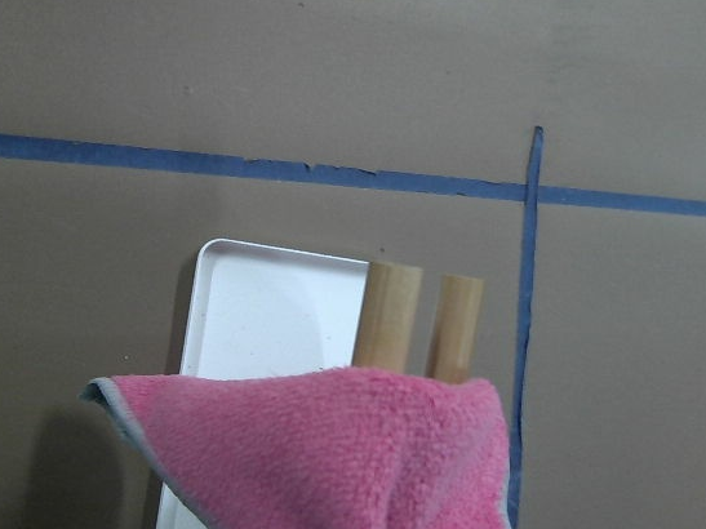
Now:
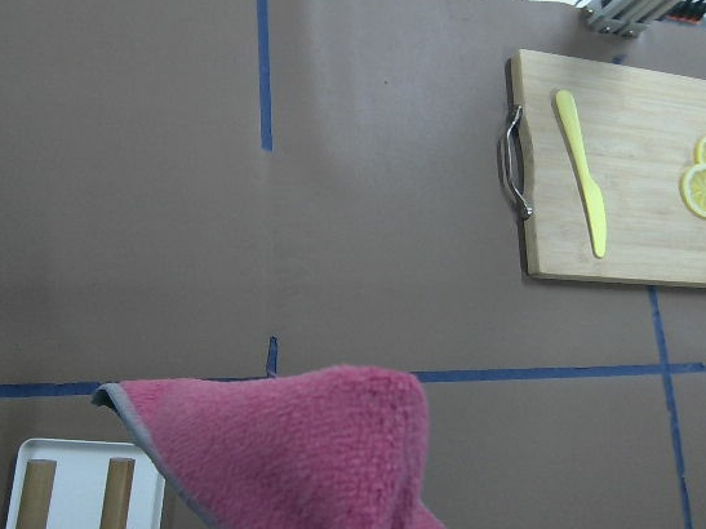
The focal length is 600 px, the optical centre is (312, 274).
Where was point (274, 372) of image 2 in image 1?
[534, 178]
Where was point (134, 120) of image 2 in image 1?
out of view
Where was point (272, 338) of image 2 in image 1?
[538, 129]
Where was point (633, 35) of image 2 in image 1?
out of view
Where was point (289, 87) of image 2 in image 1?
out of view
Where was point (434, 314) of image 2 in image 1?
out of view
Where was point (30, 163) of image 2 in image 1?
out of view
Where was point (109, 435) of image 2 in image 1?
[319, 244]
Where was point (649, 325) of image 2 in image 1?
out of view
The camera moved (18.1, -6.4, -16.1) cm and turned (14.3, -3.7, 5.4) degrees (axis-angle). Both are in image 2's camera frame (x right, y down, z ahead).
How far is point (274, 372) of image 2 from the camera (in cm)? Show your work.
Match in image 1: (534, 178)
Lens distortion: small
Without the rotation = (534, 178) rotated by (-14.3, 3.7, -5.4) degrees = (573, 305)
Shift in x = 573 - 274 = 299 px
Pixels from centre = 573 - 312 = 261 px
Depth = (focal length * move right - pixels from centre * move ahead) / shift = (600 * 18.1 - 261 * (-16.1)) / 299 = (10860 - (-4202.1)) / 299 = 15062.1 / 299 = 50.4 cm
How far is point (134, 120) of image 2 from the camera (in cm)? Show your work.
Match in image 1: out of view, so can't triangulate
Depth: about 51.5 cm
